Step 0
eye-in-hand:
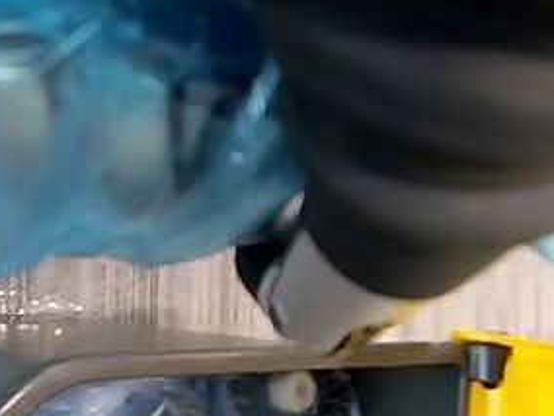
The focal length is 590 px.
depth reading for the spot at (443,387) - 33.7 cm
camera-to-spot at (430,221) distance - 6.8 cm
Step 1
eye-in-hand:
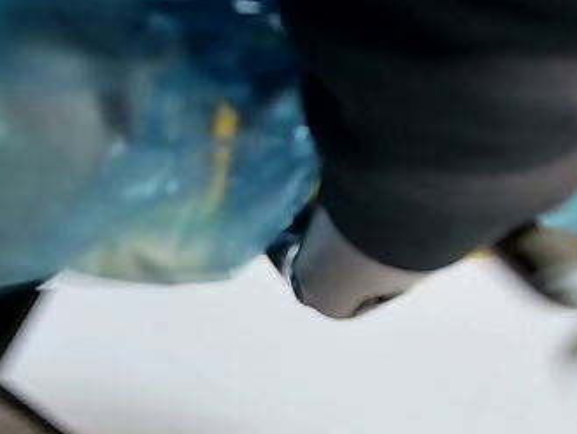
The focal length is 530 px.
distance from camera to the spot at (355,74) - 6.4 cm
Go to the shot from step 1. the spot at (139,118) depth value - 8.4 cm
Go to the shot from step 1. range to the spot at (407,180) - 7.1 cm
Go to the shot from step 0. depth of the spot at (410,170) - 6.4 cm
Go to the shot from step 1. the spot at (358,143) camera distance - 7.0 cm
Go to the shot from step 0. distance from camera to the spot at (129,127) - 8.1 cm
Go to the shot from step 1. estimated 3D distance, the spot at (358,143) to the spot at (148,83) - 3.5 cm
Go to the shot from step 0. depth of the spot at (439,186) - 6.5 cm
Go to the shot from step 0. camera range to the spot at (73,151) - 8.1 cm
